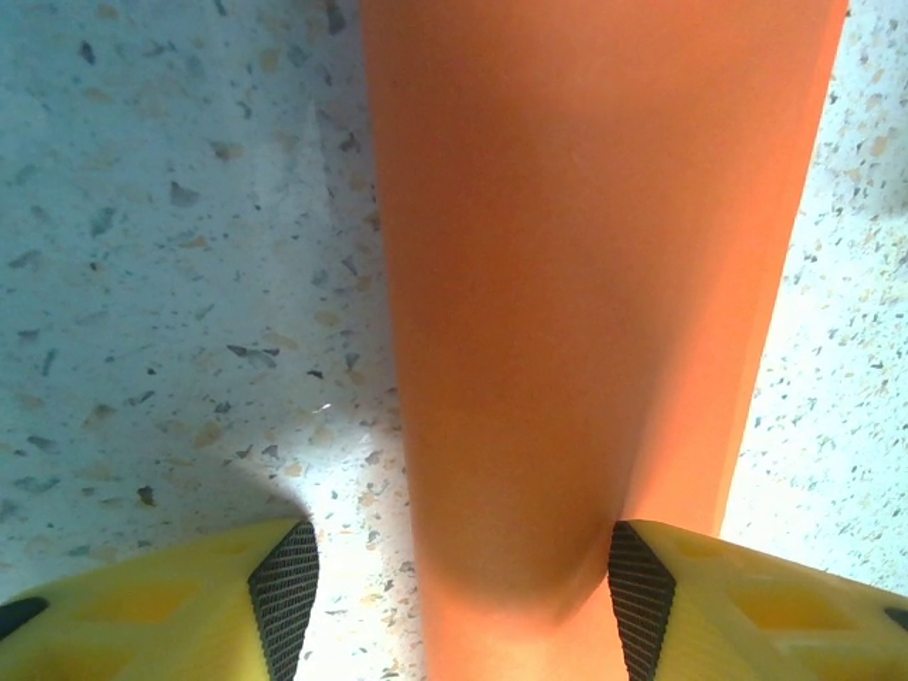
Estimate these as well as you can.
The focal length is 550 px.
Is the sheet at (595, 256) rightward of where the gripper currently is? Write 1 for yes and 0 for no. Answer: 1
Along the approach direction, how far must the gripper still advance to reach the sheet at (595, 256), in m? Answer: 0.008
In the end effector frame, what up/down move lines me up with the sheet at (595, 256), in m? Count up as positive. Answer: +0.048
